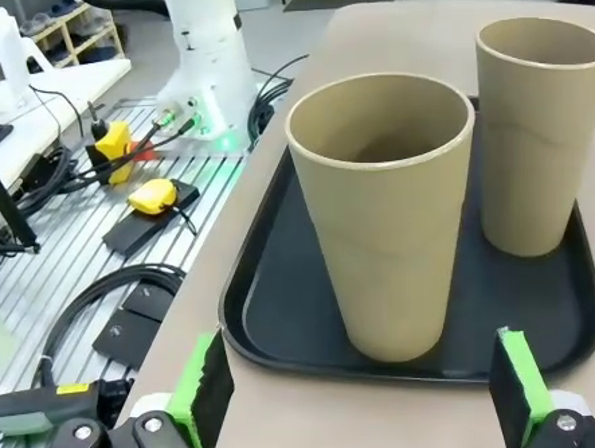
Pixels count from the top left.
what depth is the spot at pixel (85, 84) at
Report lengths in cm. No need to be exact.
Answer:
101 cm
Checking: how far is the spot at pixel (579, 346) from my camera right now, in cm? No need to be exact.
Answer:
26 cm
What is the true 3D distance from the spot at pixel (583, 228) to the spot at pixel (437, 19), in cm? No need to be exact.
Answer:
53 cm
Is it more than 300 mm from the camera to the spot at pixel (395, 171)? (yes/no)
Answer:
no
